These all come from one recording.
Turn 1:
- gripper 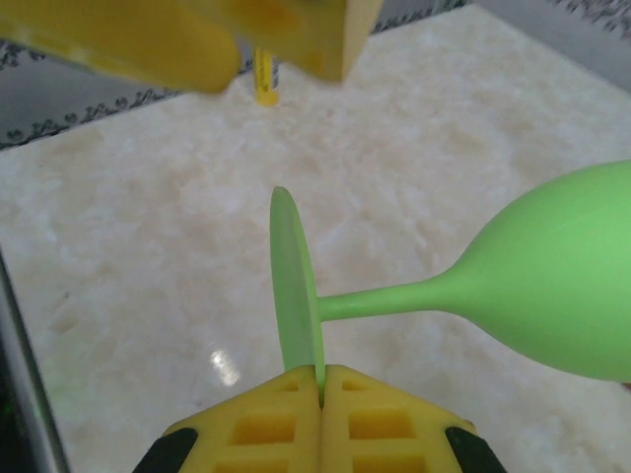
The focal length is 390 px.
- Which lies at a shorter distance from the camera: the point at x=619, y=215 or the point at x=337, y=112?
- The point at x=619, y=215
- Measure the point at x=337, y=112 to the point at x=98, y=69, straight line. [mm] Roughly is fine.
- 359 mm
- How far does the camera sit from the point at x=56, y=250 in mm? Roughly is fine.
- 308 mm
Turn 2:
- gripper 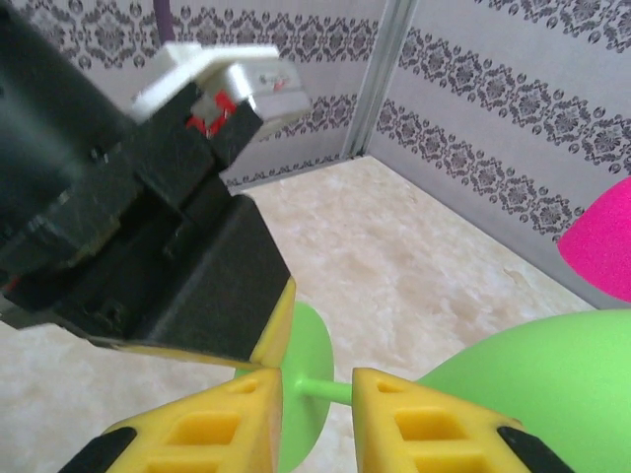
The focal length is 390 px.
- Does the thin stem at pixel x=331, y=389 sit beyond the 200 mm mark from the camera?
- No
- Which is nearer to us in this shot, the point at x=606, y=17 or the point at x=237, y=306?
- The point at x=237, y=306
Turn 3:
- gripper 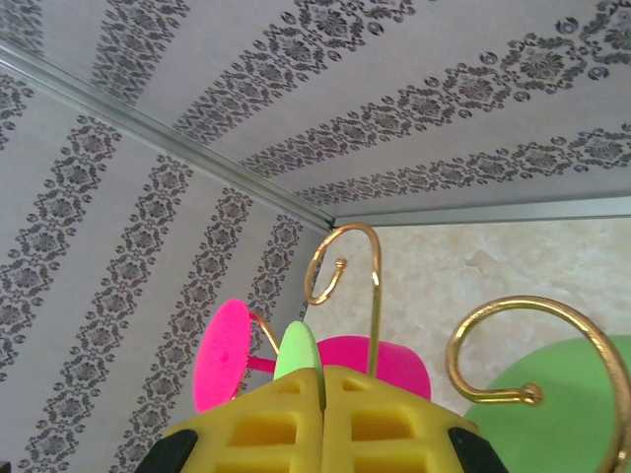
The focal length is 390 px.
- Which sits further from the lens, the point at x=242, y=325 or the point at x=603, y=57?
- The point at x=603, y=57
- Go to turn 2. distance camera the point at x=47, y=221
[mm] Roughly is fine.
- 69 mm
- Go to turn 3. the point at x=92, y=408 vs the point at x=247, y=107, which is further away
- The point at x=92, y=408
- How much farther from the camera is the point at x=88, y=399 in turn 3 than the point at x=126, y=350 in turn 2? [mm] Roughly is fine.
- 522 mm
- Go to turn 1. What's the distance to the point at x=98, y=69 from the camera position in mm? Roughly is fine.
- 100 mm
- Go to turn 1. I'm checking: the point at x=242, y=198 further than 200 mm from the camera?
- Yes
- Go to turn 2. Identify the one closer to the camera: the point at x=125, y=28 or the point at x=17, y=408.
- The point at x=17, y=408
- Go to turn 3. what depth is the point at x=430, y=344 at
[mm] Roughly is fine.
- 536 mm
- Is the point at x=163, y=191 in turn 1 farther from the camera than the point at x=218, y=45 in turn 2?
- No
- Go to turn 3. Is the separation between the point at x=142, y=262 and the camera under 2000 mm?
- Yes
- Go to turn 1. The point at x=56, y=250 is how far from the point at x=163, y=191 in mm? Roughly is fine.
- 98 mm
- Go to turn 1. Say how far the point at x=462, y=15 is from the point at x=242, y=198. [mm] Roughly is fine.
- 494 mm
